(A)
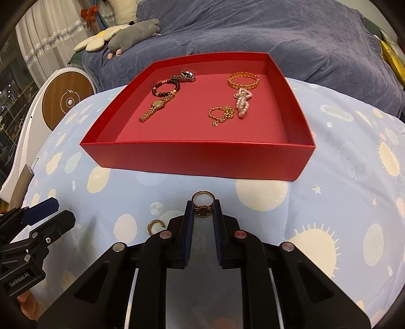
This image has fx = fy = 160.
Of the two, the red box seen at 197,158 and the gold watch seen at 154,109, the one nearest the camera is the red box.
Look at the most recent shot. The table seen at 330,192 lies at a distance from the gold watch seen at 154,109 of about 10in.
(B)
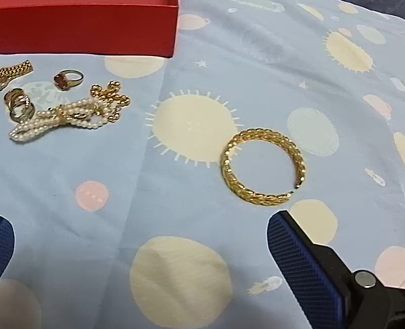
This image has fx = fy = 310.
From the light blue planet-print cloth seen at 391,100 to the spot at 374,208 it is 6in.
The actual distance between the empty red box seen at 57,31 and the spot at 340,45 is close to 12in.
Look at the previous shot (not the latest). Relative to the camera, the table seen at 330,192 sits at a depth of 4in.
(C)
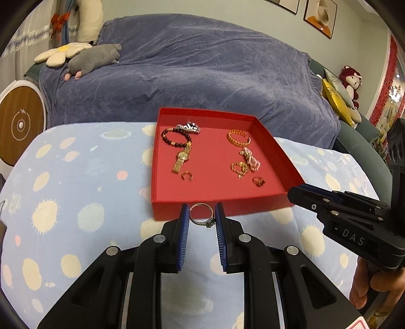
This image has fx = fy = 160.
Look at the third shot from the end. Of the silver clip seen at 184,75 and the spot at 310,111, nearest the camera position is the spot at 310,111.
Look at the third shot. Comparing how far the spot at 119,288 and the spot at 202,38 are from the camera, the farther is the spot at 202,38.
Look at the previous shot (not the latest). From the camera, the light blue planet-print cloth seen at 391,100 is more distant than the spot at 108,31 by 2in.
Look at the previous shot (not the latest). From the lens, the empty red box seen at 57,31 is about 9in away.
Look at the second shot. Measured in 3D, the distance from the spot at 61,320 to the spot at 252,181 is 5in.
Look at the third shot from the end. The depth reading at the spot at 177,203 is 5in.
